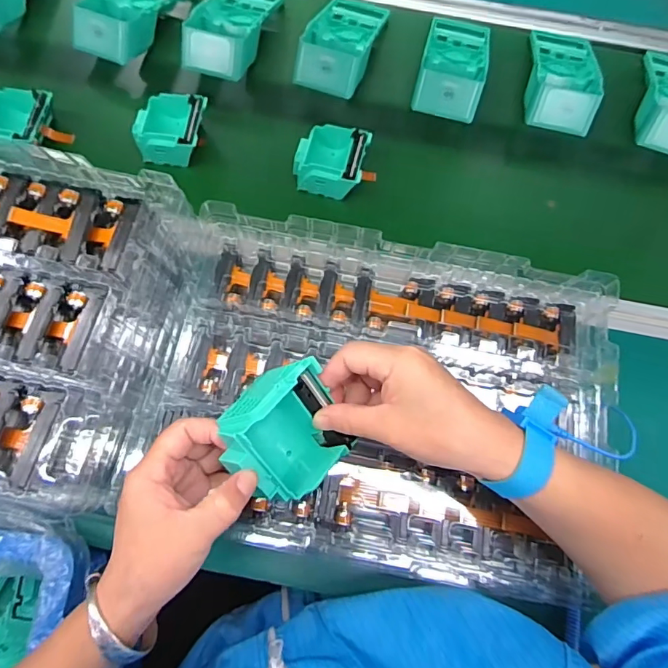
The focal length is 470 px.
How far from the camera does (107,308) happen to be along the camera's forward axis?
0.36 meters

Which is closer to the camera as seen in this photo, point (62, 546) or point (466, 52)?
point (62, 546)

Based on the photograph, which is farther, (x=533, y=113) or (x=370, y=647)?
(x=533, y=113)

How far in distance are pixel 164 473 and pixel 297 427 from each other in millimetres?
93

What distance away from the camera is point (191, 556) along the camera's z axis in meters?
0.27

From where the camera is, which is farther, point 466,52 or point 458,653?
point 466,52

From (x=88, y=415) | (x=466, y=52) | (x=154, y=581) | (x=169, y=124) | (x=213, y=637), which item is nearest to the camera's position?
(x=154, y=581)

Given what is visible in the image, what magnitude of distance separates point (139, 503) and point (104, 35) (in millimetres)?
579

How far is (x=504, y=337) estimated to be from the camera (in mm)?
425

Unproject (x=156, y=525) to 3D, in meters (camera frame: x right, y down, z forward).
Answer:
(-0.103, 0.110, 0.269)

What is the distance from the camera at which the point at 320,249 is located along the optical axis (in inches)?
16.84

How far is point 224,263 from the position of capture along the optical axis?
0.44 m

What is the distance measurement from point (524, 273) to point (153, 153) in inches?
16.71

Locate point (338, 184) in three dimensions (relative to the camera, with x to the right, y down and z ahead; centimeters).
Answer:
(0.5, -16.9, 52.7)

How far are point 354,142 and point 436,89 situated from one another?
0.13 metres

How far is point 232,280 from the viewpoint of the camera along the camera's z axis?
439mm

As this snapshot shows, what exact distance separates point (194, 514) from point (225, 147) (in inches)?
17.77

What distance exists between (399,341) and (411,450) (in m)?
0.15

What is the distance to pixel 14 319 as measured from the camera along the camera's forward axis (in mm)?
356

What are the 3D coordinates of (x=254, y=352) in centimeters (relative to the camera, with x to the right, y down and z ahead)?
(-7.1, 1.7, 41.5)

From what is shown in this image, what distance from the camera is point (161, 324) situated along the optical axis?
39.9 centimetres

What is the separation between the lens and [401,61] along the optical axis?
656 millimetres

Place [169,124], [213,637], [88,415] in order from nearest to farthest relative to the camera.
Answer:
[88,415], [213,637], [169,124]
